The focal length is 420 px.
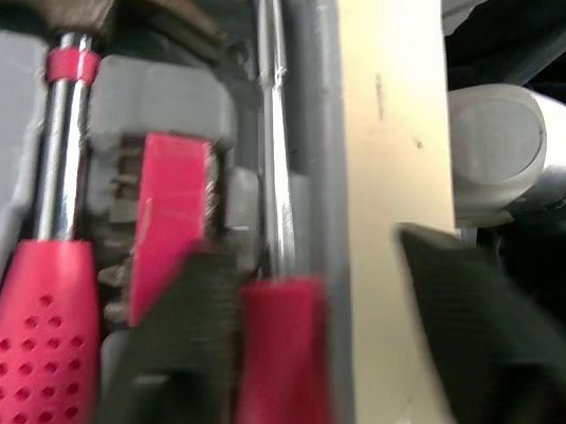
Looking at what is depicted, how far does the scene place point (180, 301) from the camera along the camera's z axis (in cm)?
7.0

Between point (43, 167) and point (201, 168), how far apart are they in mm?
36

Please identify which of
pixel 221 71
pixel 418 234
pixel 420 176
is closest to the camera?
pixel 418 234

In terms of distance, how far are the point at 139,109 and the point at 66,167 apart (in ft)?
0.072

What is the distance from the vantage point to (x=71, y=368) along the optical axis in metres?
0.089

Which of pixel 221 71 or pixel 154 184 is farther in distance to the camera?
pixel 221 71

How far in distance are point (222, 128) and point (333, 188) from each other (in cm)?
3.5

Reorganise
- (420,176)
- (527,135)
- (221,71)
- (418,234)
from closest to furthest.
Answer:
(418,234), (221,71), (420,176), (527,135)

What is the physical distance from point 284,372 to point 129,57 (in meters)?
0.092

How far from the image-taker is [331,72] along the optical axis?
0.122m

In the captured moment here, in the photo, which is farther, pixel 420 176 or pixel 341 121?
pixel 420 176

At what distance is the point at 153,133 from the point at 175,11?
3.4cm

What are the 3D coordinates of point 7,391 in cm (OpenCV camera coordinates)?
(-5.5, 3.6, 8.4)

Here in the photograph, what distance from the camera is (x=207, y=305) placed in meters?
0.069

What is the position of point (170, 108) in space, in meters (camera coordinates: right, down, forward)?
(-0.028, -0.026, 0.104)

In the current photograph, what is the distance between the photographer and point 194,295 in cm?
7.1

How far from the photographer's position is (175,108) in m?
0.104

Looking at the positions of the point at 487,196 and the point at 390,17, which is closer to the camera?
the point at 390,17

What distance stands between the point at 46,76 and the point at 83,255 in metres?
0.044

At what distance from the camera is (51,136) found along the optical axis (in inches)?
3.76

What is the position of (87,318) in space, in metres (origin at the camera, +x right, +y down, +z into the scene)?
(-0.043, 0.023, 0.091)

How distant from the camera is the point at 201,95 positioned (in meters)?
0.107

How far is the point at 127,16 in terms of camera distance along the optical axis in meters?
0.109
